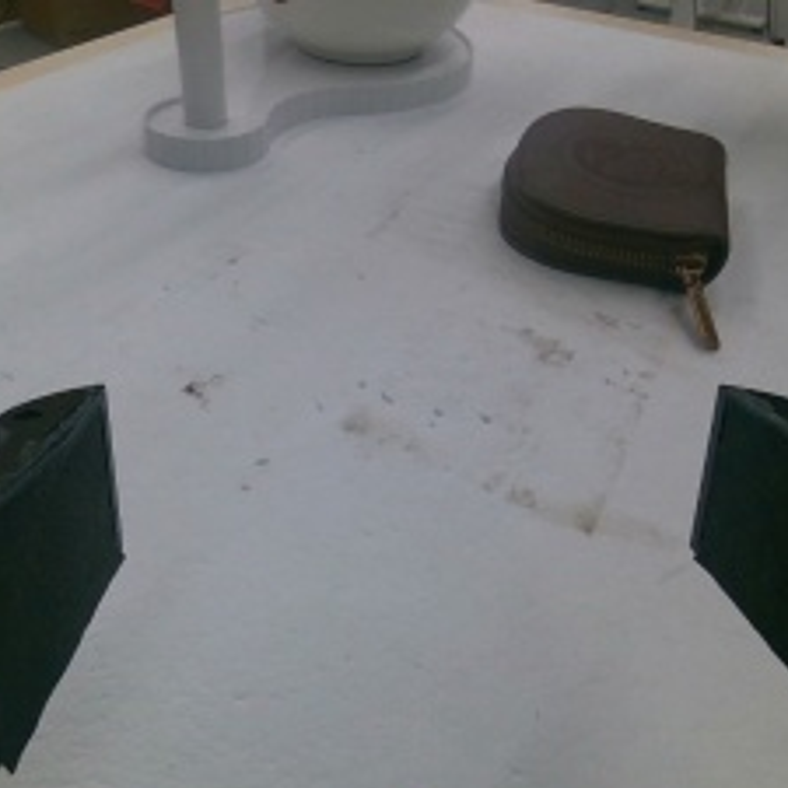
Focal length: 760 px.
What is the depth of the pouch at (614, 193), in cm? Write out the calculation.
Physical span ≈ 9.4 cm
Endpoints: (519, 144), (727, 252)
Apparent span = sqrt((727 - 519)^2 + (252 - 144)^2) = 234 px
Distance = focal length * physical span / apparent span = 760 * 9.4 / 234 = 30.5 cm
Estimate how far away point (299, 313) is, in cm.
26.4
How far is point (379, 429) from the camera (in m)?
0.221
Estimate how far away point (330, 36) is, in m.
0.399
